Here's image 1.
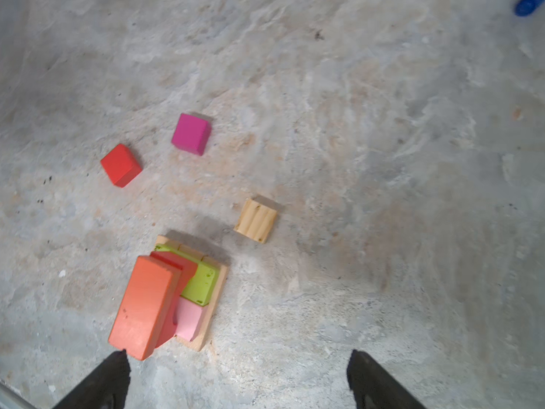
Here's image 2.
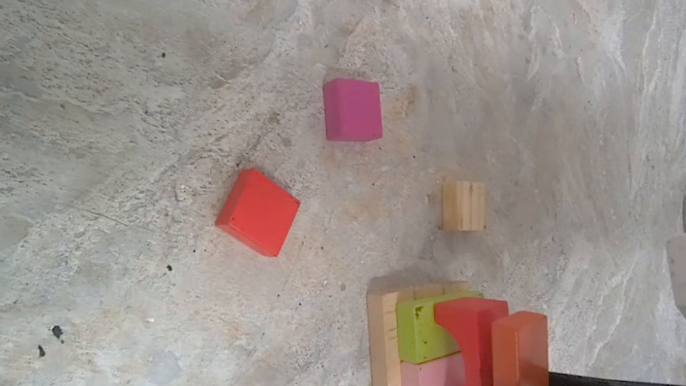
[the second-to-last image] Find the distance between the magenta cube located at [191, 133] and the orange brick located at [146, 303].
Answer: roughly 15.2 centimetres
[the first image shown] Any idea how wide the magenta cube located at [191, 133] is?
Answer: roughly 3.3 centimetres
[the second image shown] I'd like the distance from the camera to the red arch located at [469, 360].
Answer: roughly 27.9 centimetres
